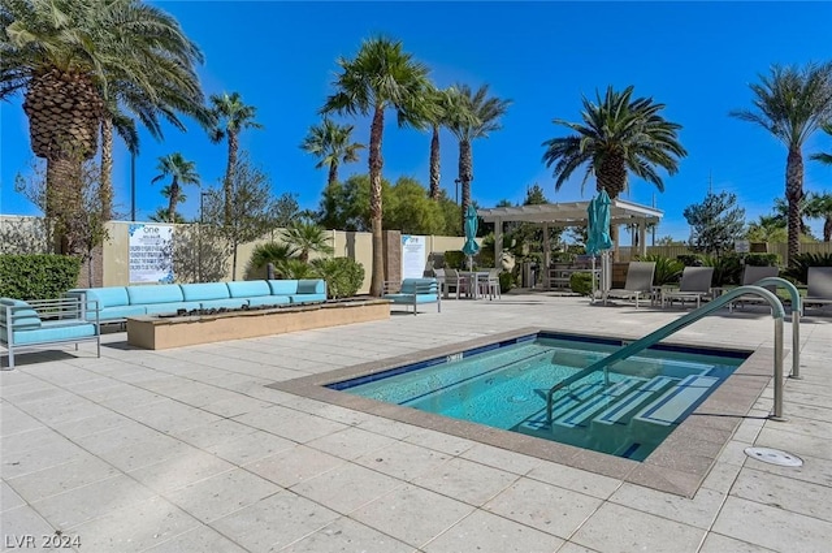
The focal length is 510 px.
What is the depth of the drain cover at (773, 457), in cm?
324.6
